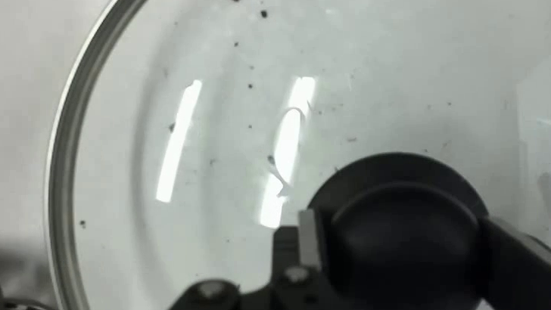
<question>From this vantage point, how far off is the black knob located at (x=408, y=249)?</question>
<answer>5.6 inches.</answer>
<question>Say the depth of the spot at (x=526, y=100).</question>
<answer>It's about 8.6 inches away.</answer>
<question>how far away is the black knob located at (x=408, y=249) from the spot at (x=421, y=51)</question>
<answer>Estimated: 4.2 inches.</answer>
<question>Compare the depth of the spot at (x=530, y=280) and the spot at (x=533, y=10). Which is farther?</question>
<answer>Farther: the spot at (x=533, y=10)</answer>
<question>Please report how much more distance separates the camera from the spot at (x=29, y=161) than from the spot at (x=409, y=285).</question>
<answer>About 5.4 inches.</answer>
<question>Say the depth of the spot at (x=421, y=51).</question>
<answer>The spot at (x=421, y=51) sits about 8.8 inches away.</answer>
